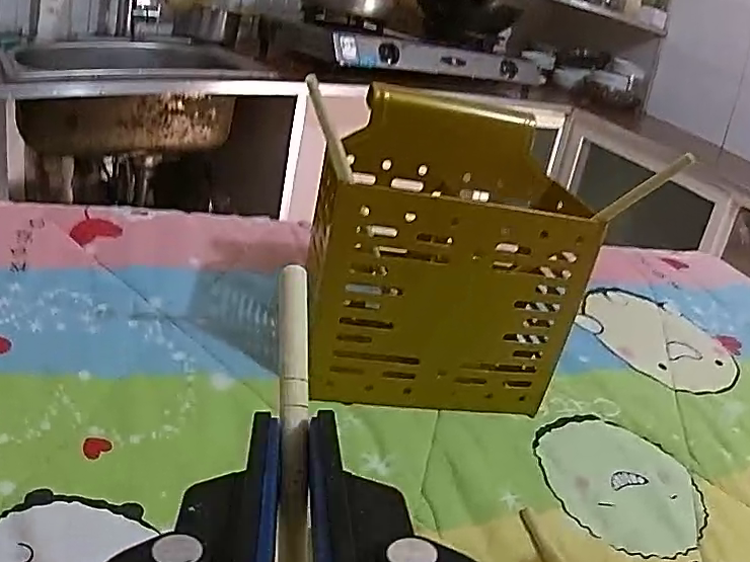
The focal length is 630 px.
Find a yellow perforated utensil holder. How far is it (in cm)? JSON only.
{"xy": [452, 261], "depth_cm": 31.5}
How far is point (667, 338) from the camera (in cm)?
45.3
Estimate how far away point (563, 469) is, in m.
0.315
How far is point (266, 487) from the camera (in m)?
0.097
